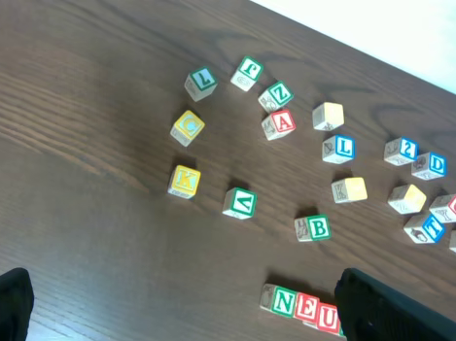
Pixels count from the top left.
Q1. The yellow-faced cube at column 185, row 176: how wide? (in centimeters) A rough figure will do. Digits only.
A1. 3

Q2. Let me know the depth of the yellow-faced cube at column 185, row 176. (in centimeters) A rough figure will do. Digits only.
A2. 38

